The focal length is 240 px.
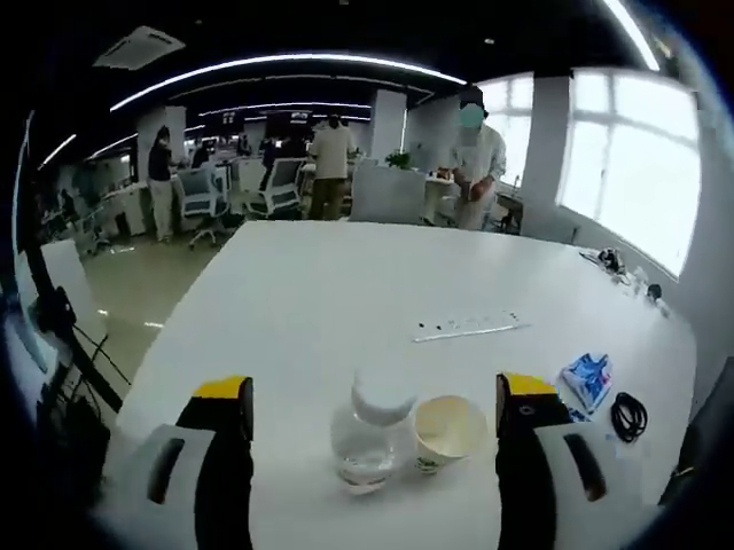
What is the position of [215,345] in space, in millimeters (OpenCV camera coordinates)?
(-253, 116, 312)

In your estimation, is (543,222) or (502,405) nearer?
(502,405)

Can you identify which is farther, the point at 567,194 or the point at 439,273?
the point at 567,194

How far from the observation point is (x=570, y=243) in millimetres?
2009

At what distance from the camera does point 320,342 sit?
0.365 meters

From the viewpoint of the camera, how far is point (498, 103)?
2.849 meters

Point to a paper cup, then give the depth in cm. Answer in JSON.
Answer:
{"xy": [449, 431], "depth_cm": 21.0}

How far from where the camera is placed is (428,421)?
0.668 feet

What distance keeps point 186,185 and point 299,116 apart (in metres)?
1.714

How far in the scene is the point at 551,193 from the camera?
2204 mm

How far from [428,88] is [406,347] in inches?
236.13

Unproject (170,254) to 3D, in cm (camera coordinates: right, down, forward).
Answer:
(-246.6, -21.1, 214.7)

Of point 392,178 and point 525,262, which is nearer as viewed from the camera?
point 525,262

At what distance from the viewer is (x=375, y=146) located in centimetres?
524.5

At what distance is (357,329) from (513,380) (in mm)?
331

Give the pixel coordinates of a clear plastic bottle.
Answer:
[369,441]

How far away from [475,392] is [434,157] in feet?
18.558

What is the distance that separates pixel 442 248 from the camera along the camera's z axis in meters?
0.790

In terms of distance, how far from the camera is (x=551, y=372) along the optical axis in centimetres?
32.6
